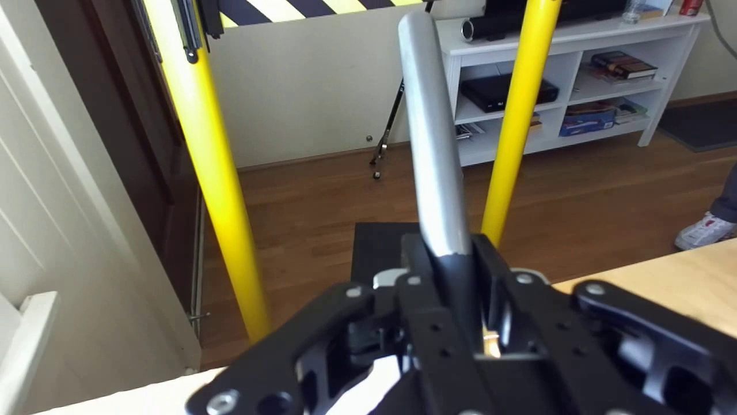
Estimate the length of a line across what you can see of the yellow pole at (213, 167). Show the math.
Actual size ~ 5.7 cm
Opposite edges: (196, 172), (233, 162)
Size in the image = sqrt((233 - 196)**2 + (172 - 162)**2) = 38 px
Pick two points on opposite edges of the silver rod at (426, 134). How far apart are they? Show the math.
Actual size ~ 1.7 cm
Opposite edges: (410, 137), (454, 131)
Size in the image = sqrt((454 - 410)**2 + (137 - 131)**2) = 44 px
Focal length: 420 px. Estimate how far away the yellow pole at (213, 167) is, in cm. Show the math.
Depth = focal length * actual size / size in the image = 420 * 5.7 / 38 = 63.0 cm
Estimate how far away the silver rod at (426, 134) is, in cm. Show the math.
Depth = focal length * actual size / size in the image = 420 * 1.7 / 44 = 16.2 cm
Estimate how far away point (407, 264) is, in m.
0.15
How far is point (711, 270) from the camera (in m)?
0.50
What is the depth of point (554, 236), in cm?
166.2
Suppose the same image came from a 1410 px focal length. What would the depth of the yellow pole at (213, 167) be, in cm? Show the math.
Depth = focal length * actual size / size in the image = 1410 * 5.7 / 38 = 211.5 cm
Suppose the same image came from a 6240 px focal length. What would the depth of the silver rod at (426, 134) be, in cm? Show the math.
Depth = focal length * actual size / size in the image = 6240 * 1.7 / 44 = 241.1 cm
